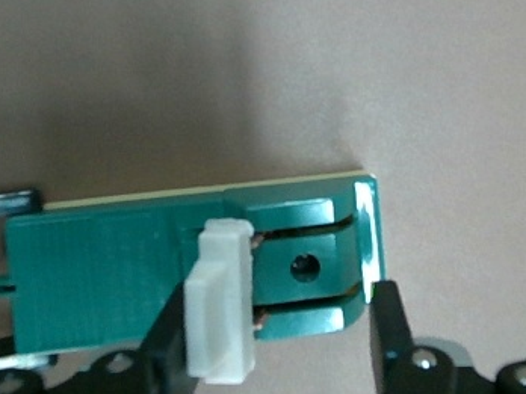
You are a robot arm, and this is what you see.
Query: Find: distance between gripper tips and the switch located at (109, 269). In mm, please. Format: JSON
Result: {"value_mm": 60}
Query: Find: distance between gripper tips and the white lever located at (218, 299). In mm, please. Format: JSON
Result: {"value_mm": 27}
